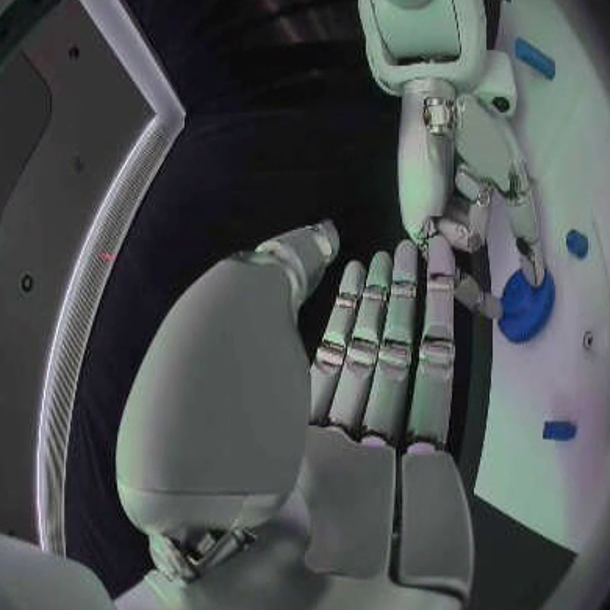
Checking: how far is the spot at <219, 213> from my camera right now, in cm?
approx. 79.6 centimeters

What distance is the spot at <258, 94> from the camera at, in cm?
approx. 105.7 centimeters

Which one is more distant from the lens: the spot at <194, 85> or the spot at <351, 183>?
the spot at <194, 85>

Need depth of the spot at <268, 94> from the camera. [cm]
approx. 102.8 centimeters

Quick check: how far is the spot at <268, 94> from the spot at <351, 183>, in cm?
approx. 83.7 centimeters

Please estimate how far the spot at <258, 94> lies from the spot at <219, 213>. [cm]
approx. 80.6 centimeters

